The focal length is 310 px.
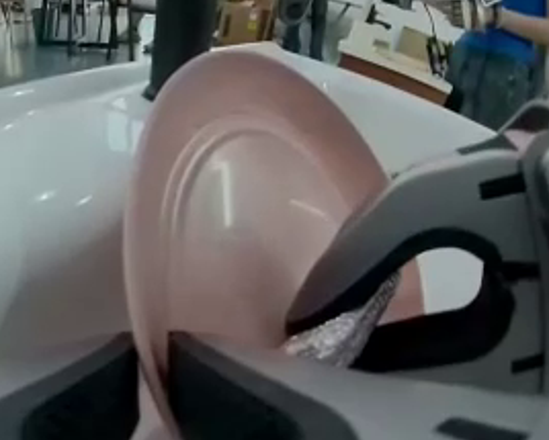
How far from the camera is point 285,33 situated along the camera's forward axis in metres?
2.775

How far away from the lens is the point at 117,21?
5.886 feet

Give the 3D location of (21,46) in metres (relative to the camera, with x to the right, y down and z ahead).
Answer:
(-1.833, -1.356, 1.577)

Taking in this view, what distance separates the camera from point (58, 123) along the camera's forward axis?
0.408 ft

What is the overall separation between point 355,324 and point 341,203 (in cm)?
10.6

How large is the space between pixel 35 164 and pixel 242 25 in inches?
138.58

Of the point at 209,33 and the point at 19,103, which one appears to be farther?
the point at 209,33

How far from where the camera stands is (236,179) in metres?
0.159

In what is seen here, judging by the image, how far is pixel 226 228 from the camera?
15.1cm

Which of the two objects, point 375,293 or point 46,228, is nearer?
point 46,228

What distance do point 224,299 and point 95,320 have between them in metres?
0.067

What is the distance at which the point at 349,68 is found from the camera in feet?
3.305

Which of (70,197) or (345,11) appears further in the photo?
(345,11)

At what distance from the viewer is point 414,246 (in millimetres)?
112

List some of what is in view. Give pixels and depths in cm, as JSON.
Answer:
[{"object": "scrubber", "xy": [339, 328], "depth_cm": 11.6}, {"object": "plate", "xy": [248, 203], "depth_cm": 16.4}]

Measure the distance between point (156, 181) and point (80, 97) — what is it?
0.287ft

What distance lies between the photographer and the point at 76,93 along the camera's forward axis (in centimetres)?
14.7

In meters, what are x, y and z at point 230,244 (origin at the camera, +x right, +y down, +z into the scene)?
(-0.021, 0.012, 0.151)
